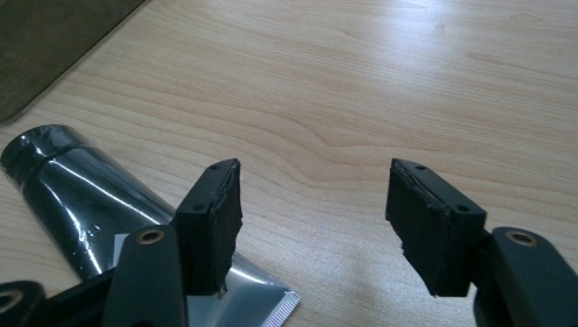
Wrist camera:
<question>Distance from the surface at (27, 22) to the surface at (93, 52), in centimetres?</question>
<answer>Roughly 4.6 centimetres in a straight line.</answer>
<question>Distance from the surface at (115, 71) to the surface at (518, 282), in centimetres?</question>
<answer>Roughly 25.7 centimetres in a straight line.</answer>
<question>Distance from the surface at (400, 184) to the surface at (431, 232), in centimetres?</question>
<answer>Roughly 2.0 centimetres in a straight line.</answer>
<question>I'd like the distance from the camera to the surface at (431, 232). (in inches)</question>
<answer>The depth is 3.0 inches.</answer>
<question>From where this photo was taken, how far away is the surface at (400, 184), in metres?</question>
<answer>0.091 metres, roughly.</answer>
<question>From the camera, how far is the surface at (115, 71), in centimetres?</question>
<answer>The camera is 22.2 centimetres from the surface at (115, 71).</answer>
